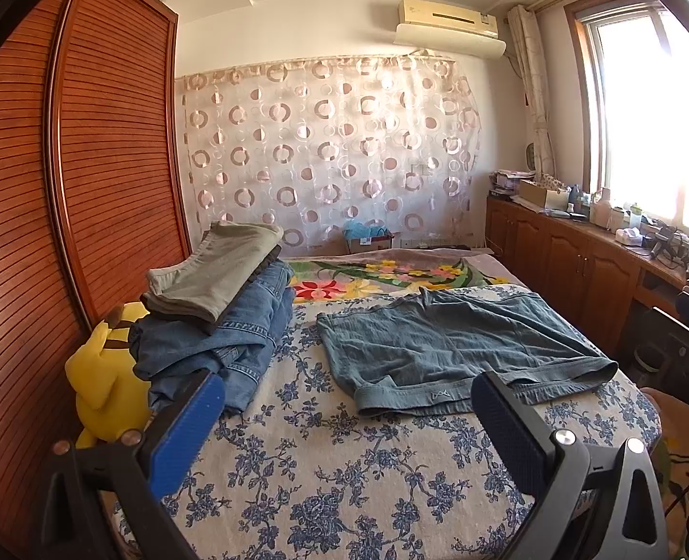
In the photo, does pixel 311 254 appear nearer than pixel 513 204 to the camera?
No

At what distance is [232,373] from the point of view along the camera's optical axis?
12.66 inches

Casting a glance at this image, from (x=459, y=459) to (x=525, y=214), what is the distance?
1.92 metres

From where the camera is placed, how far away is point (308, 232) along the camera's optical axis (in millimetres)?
2189

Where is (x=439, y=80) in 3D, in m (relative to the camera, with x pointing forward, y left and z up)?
(1.766, -0.702, 1.499)

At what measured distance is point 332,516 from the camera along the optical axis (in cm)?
19.4

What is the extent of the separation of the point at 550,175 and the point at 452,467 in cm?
226.6

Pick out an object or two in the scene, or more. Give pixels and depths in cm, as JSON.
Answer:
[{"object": "bed", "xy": [331, 488], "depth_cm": 22.2}]

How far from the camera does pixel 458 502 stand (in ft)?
0.63

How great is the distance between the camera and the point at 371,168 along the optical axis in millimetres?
2047

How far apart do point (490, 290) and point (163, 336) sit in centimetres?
58.4

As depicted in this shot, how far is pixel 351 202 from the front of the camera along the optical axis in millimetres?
2135

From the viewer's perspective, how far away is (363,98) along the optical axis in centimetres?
183.1

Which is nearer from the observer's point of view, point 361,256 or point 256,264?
point 256,264

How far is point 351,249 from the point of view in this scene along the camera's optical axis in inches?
81.10

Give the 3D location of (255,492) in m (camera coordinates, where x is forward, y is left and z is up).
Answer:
(0.215, 0.085, -0.199)

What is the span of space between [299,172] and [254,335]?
189.0 cm

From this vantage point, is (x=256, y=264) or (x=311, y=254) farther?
(x=311, y=254)
